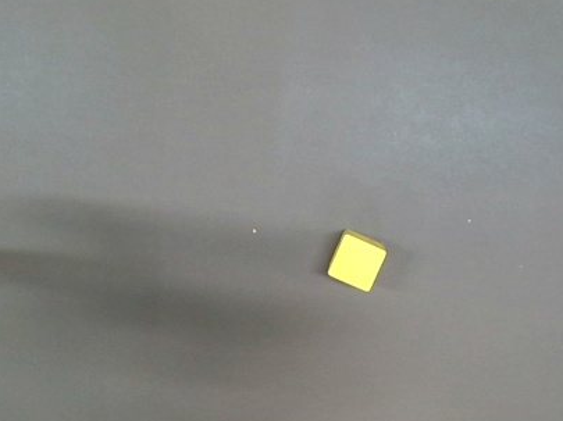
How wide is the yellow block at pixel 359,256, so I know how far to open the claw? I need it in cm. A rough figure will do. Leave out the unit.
5

